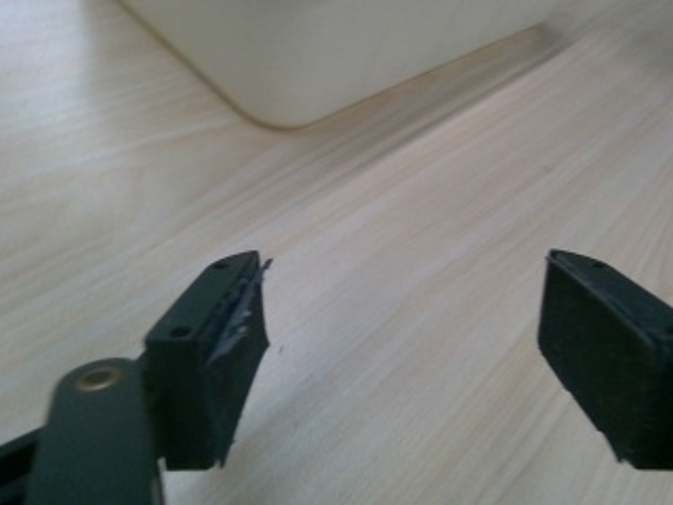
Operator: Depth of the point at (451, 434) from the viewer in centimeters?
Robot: The depth of the point at (451, 434) is 14.5 centimetres.
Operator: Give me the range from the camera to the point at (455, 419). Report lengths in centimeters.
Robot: The point at (455, 419) is at a depth of 14.8 centimetres.
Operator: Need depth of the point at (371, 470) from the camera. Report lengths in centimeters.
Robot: In camera coordinates, the point at (371, 470) has a depth of 13.4 centimetres.
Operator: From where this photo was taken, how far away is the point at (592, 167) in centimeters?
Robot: The scene depth at the point at (592, 167) is 24.9 centimetres.
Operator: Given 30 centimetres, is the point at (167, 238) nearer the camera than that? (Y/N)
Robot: Y
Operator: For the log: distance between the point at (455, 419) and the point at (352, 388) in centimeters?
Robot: The vector from the point at (455, 419) to the point at (352, 388) has a length of 3.6 centimetres.
